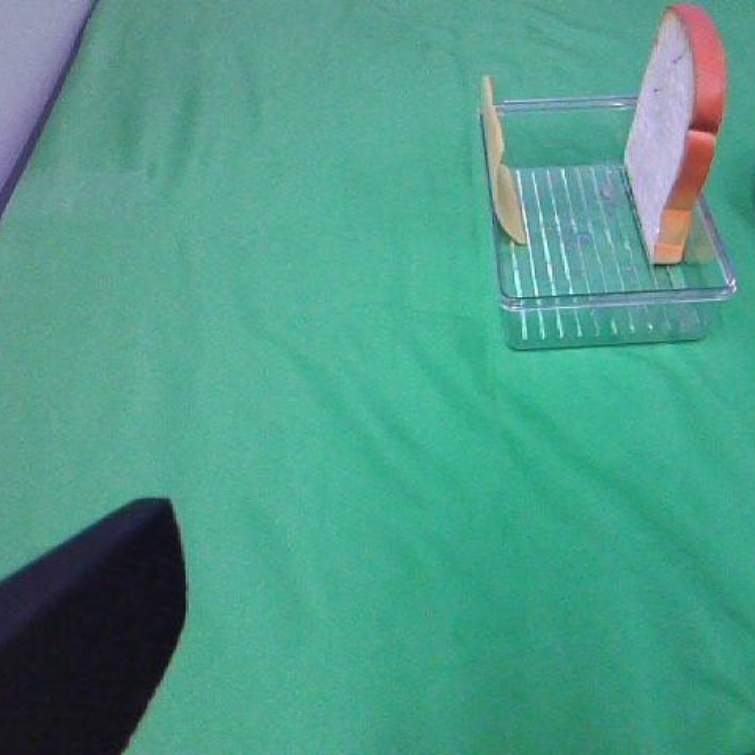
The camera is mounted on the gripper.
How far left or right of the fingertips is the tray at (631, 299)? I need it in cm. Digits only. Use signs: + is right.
+8.2

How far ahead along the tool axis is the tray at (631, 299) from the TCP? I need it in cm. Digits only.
31.5

